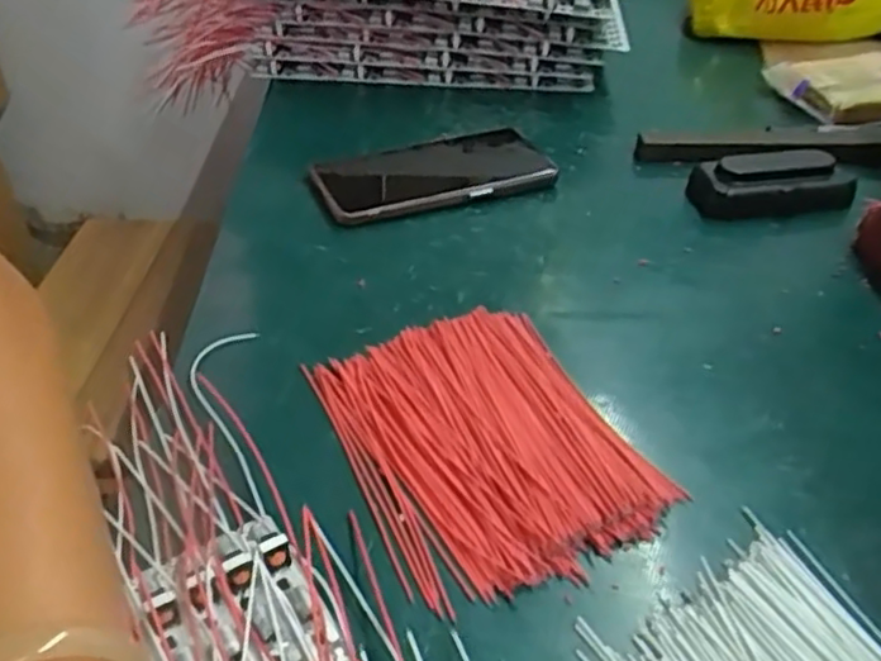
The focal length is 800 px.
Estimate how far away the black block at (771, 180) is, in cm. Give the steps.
Edge pixels: (685, 193), (856, 178)
Physical size ≈ 11.8 cm
Size in the image = √((856 - 685)² + (193 - 178)²) = 172 px
Distance from the camera = focal length · physical size / size in the image = 800 · 11.8 / 172 = 54.9 cm
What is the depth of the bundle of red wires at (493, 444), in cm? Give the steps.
Edge pixels: (459, 316), (584, 583)
Physical size ≈ 13.7 cm
Size in the image = √((584 - 459)² + (583 - 316)²) = 295 px
Distance from the camera = focal length · physical size / size in the image = 800 · 13.7 / 295 = 37.2 cm
